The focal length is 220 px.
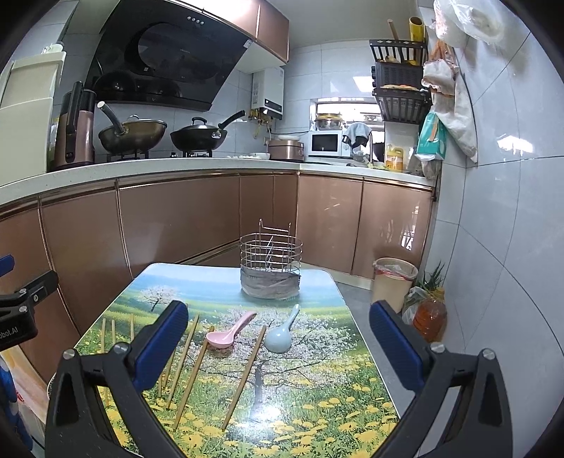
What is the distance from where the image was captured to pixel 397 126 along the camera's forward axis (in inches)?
54.81

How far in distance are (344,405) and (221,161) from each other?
0.868m

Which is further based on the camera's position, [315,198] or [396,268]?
[315,198]

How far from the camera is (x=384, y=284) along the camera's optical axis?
1.047 metres

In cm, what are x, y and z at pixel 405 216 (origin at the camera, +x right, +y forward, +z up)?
(74.5, 111.2, 12.6)

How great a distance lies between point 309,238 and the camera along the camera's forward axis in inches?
59.17

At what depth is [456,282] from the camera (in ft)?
2.341

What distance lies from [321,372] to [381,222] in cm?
110.0

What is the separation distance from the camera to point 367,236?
4.186 feet

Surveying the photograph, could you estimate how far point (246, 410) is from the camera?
9.16 inches

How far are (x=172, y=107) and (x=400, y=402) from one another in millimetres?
1882

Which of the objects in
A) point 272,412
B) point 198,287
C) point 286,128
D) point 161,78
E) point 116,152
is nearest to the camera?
point 272,412

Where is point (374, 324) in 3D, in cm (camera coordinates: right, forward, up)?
(5.0, 9.9, -4.6)

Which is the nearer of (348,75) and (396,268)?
(396,268)

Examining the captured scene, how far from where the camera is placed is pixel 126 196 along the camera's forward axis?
52.1 cm

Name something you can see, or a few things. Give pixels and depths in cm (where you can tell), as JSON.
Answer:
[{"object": "table", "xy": [317, 282], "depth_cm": 60.5}, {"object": "pale blue spoon", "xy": [280, 335], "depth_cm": 37.7}, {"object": "pink spoon", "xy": [231, 333], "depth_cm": 38.8}, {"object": "wire utensil holder", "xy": [270, 268]}]

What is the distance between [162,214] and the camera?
65.0cm

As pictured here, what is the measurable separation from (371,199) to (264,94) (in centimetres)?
121.0
